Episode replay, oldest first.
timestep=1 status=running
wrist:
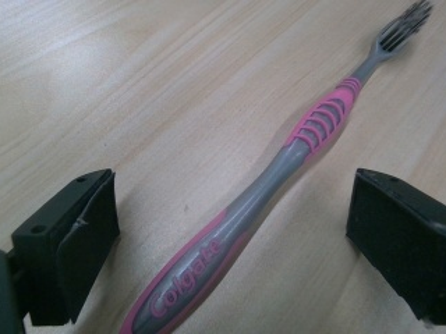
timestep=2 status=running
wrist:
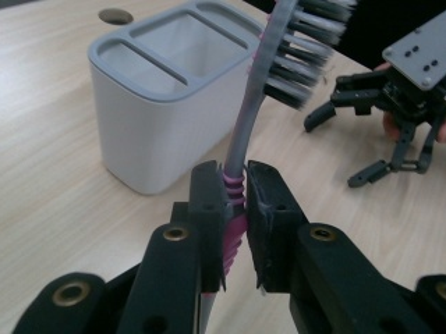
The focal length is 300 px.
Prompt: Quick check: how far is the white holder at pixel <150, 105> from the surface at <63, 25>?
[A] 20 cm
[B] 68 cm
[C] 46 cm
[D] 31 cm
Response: [D] 31 cm

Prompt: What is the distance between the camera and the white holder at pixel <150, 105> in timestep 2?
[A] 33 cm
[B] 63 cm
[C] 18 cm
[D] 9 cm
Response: [C] 18 cm

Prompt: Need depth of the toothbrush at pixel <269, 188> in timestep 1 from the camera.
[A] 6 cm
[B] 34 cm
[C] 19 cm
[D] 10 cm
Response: [D] 10 cm

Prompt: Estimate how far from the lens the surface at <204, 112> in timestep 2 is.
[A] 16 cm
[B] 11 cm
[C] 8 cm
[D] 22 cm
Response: [D] 22 cm

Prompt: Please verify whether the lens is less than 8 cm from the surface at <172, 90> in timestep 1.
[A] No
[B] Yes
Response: [A] No

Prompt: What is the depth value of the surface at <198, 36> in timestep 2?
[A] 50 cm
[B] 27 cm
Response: [B] 27 cm

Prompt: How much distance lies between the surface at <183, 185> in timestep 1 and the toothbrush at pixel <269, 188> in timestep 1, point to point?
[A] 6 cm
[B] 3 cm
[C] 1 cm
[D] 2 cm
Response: [B] 3 cm

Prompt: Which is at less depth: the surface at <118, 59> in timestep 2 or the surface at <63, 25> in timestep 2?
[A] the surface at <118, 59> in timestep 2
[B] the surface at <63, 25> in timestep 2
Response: [A] the surface at <118, 59> in timestep 2

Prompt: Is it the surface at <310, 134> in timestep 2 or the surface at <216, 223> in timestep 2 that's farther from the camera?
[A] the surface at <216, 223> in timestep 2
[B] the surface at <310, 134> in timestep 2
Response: [B] the surface at <310, 134> in timestep 2

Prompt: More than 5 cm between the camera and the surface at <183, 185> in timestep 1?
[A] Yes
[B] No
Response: [A] Yes

